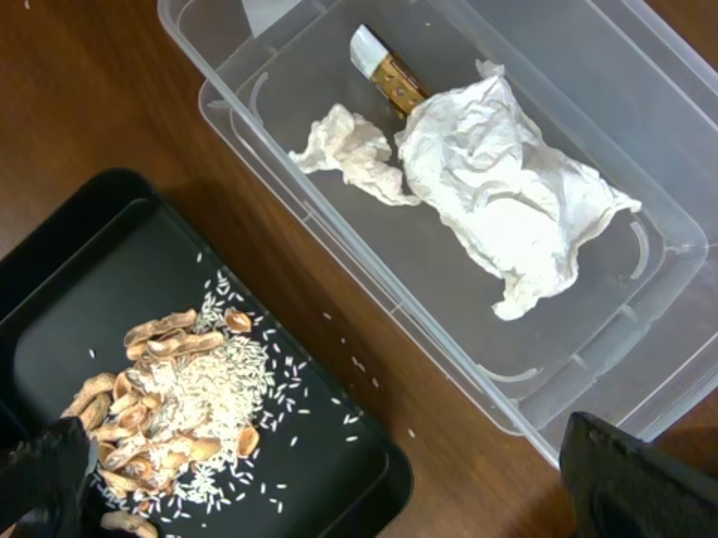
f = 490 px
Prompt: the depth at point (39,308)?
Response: Roughly 31.6 centimetres.

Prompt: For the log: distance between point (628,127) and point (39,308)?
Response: Roughly 40.6 centimetres.

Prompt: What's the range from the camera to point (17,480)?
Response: Roughly 7.1 centimetres.

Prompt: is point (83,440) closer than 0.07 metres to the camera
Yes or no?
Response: No.

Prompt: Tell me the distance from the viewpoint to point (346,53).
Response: Roughly 34.8 centimetres.

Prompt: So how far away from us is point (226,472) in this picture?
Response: Roughly 31.0 centimetres.

